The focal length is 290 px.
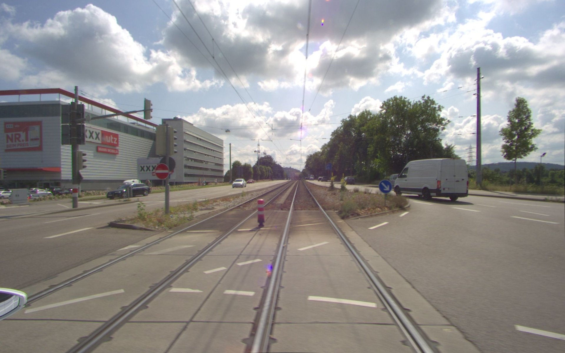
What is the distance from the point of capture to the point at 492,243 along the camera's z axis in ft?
21.7

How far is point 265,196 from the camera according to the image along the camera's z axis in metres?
26.1

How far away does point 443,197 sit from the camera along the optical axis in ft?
58.7

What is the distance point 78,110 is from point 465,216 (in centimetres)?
2127

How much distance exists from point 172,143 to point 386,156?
4223 centimetres

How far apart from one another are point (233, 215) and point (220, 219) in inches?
41.0

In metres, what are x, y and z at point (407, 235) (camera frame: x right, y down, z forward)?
(3.18, 1.33, 7.40)

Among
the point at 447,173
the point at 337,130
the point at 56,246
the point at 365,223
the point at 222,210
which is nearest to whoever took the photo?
the point at 56,246

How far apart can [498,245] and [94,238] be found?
968cm

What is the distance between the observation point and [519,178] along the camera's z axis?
2682 centimetres

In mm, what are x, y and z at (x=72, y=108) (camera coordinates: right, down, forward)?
(-13102, -4399, 18007)

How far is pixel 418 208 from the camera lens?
13618mm

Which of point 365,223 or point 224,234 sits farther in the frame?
point 365,223

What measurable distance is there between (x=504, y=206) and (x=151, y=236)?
17.0 metres

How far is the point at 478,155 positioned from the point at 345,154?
49.1 m

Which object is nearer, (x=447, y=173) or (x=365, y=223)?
(x=365, y=223)

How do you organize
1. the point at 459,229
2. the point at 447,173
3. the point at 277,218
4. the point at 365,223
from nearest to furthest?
the point at 459,229, the point at 365,223, the point at 277,218, the point at 447,173

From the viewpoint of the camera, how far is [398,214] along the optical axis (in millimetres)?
11426

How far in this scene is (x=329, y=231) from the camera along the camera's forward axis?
808 cm

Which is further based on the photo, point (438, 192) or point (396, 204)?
point (438, 192)

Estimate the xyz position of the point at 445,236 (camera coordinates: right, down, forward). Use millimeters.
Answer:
(4074, 1333, 7259)

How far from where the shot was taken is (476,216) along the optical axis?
10.9 m

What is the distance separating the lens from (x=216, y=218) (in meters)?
10.8
